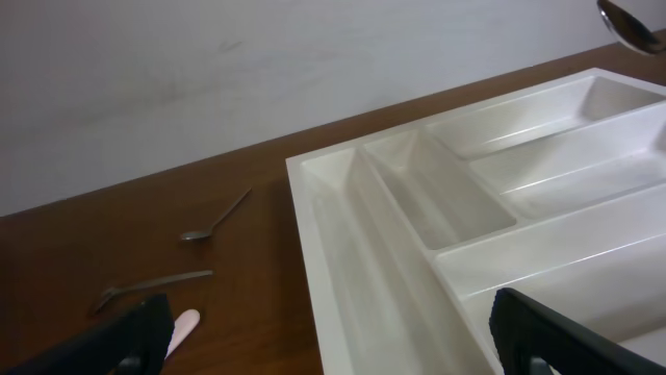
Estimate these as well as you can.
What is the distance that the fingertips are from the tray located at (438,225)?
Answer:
27.6 cm
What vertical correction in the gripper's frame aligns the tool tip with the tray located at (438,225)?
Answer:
down 11.6 cm
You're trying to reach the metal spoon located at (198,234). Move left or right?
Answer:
left
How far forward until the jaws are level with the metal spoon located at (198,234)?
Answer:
28.2 cm
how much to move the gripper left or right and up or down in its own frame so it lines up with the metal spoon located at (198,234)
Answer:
left 17.1 cm, down 16.5 cm
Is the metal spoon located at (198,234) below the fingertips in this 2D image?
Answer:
no
